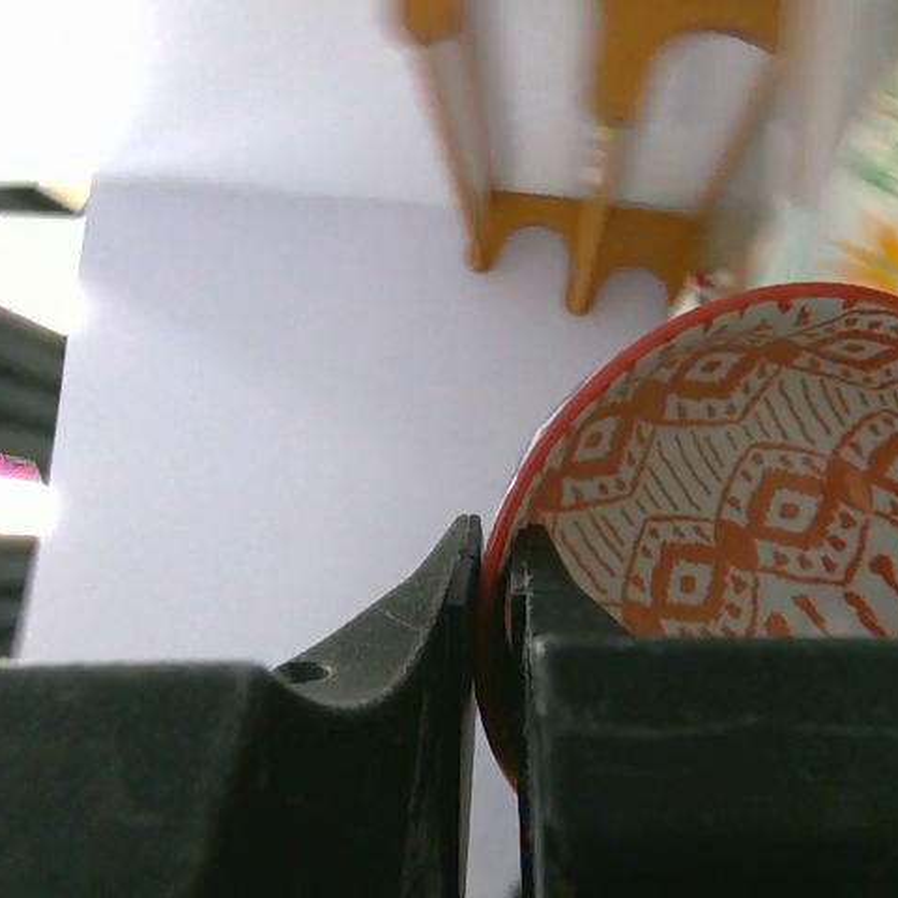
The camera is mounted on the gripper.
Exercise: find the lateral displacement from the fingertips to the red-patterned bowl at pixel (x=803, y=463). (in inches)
right by 2.9 inches

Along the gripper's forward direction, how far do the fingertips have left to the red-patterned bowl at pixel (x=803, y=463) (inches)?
1.4 inches

